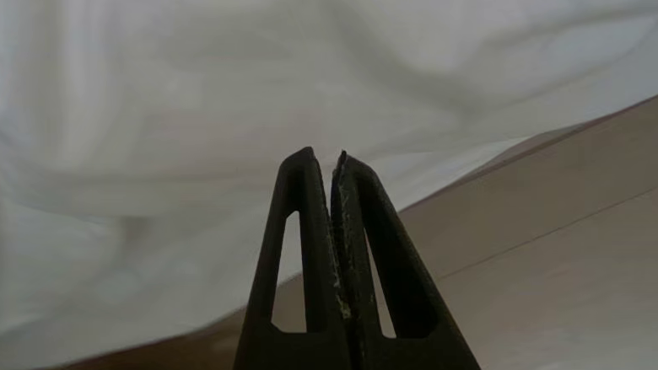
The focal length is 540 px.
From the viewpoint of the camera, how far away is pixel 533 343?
0.699 metres

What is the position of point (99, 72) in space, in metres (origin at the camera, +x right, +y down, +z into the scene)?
(-0.081, -0.040, 0.186)

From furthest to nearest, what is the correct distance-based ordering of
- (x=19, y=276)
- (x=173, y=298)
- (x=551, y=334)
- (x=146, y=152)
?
1. (x=551, y=334)
2. (x=173, y=298)
3. (x=19, y=276)
4. (x=146, y=152)

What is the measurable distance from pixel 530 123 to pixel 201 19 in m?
0.258

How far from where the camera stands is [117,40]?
0.185m

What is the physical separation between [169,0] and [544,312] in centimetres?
65.0

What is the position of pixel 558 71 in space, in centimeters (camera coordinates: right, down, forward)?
(9.8, -4.9, 24.2)

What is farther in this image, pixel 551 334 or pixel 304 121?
pixel 551 334

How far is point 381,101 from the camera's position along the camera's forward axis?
23.0 cm

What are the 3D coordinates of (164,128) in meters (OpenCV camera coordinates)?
(-0.063, -0.022, 0.204)

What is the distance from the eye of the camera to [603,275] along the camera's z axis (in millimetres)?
688

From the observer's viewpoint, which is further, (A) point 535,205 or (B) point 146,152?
(A) point 535,205

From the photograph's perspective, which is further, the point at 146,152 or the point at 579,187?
the point at 579,187

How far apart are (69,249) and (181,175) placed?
10.6 centimetres

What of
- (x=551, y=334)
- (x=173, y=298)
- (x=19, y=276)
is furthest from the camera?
(x=551, y=334)

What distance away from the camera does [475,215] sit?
0.733 m

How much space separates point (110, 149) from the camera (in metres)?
0.197

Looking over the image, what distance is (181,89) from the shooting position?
19.9cm

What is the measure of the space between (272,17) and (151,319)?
0.342 meters

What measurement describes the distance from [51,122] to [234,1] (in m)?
0.077

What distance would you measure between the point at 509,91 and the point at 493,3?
0.050 meters

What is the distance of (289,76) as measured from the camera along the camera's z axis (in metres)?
0.212

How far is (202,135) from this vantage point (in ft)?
0.697
